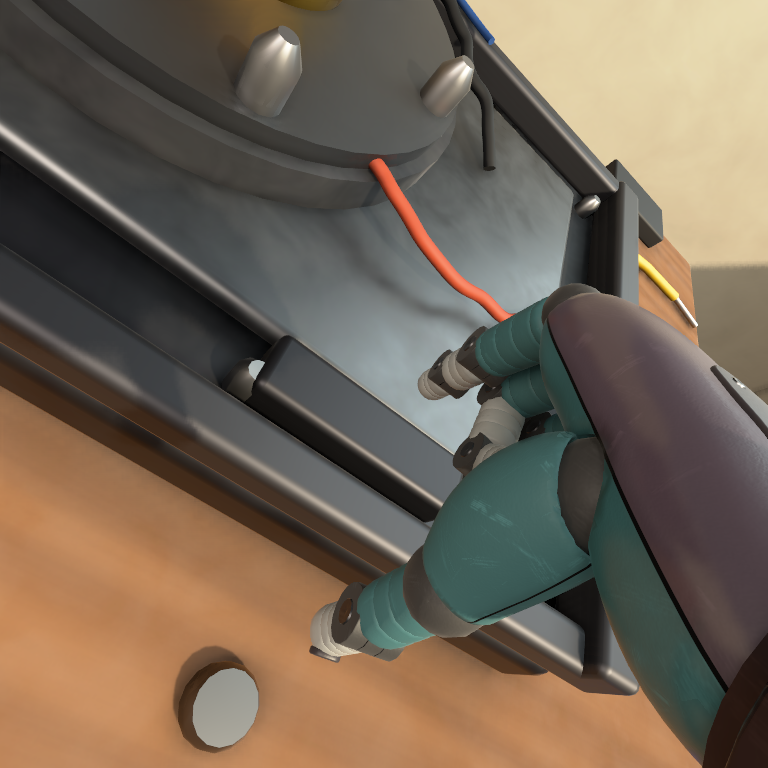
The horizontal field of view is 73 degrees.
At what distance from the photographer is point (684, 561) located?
0.230 feet

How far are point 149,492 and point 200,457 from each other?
0.221 feet

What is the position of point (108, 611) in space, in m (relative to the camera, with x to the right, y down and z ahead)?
(-0.137, 0.113, 0.257)

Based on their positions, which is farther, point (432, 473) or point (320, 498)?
point (432, 473)

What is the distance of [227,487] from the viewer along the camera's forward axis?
0.877 feet

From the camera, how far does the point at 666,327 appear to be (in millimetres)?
114

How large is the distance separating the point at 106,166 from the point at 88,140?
16mm

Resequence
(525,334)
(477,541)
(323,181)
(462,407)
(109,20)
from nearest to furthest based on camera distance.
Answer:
(477,541), (525,334), (109,20), (323,181), (462,407)

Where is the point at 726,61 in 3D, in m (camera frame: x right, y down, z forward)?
(1.194, -1.125, 1.795)

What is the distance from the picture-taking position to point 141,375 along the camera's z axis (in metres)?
0.225

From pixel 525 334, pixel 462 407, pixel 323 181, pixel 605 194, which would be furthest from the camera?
pixel 605 194

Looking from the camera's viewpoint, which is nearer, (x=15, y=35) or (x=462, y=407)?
(x=15, y=35)

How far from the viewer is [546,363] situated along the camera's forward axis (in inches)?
4.71

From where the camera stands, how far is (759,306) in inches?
95.51

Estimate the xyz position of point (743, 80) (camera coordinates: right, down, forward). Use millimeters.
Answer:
(1271, -1073, 1820)

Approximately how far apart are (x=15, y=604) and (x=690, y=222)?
2.626m

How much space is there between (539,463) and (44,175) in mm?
274

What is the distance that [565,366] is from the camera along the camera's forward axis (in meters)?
0.112

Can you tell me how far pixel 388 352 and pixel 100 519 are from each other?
0.187 meters

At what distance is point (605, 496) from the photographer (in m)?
0.086

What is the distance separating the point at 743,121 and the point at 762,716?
2476mm

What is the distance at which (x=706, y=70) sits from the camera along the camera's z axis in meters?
1.830

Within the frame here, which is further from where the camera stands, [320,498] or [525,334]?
[320,498]
